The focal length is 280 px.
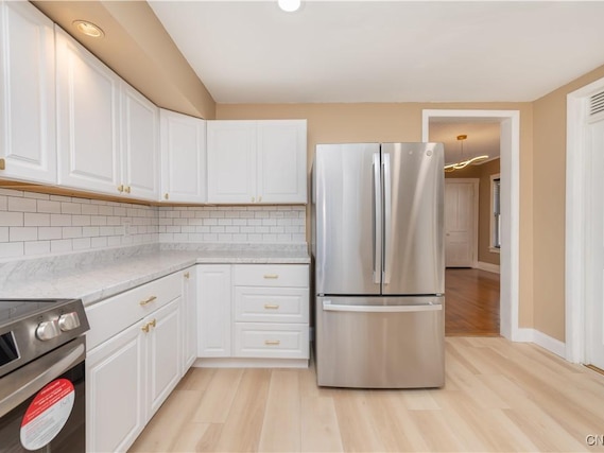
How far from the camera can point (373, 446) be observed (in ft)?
4.92

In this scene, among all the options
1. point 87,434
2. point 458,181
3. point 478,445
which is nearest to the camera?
point 87,434

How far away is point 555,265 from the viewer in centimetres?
263

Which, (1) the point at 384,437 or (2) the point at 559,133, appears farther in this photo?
(2) the point at 559,133

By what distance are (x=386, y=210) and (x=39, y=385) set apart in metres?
1.85

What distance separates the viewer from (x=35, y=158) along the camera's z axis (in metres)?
1.14

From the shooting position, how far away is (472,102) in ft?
9.34

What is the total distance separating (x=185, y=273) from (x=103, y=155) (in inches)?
35.5

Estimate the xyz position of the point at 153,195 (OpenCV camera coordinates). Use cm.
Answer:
(-119, -25, 214)

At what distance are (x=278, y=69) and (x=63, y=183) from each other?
1.68m

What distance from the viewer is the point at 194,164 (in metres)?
2.40

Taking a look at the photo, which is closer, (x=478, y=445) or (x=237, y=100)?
(x=478, y=445)

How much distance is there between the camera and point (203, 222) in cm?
276

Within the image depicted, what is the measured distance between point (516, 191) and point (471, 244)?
504cm

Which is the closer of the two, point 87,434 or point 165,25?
point 87,434

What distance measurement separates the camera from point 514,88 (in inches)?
102

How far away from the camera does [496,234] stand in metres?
6.84

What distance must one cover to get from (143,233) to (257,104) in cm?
168

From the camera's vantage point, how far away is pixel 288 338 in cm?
219

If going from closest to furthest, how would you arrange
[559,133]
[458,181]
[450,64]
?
1. [450,64]
2. [559,133]
3. [458,181]

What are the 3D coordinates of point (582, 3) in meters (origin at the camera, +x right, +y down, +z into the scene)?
(1.56, -1.24, 1.62)

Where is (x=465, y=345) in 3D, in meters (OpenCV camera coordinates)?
(1.57, 1.15, 2.75)

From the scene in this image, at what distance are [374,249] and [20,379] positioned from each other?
177cm
